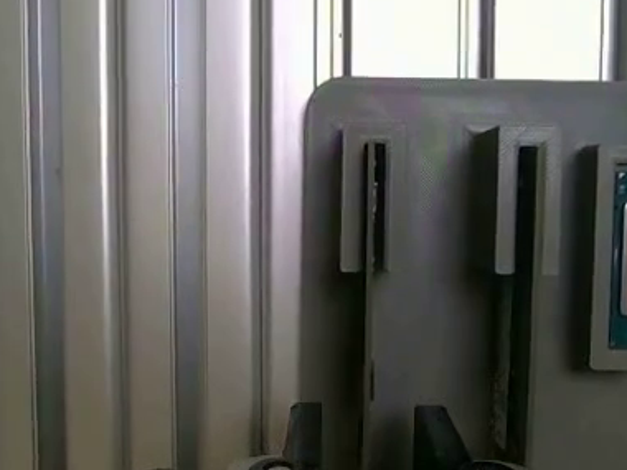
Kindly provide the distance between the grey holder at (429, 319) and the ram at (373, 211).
Close to 4.0 cm.
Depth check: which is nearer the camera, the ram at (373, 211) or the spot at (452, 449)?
The spot at (452, 449) is closest.
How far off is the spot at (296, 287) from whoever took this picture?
Depth: 18.1 cm.
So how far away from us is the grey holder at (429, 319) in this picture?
Roughly 17.6 cm.
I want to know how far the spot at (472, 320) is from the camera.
That's 17.6 cm.
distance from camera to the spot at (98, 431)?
It's roughly 18.4 cm from the lens.
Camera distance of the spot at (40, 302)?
Approximately 18.5 cm.
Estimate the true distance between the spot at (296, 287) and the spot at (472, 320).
It comes to 4.9 cm.
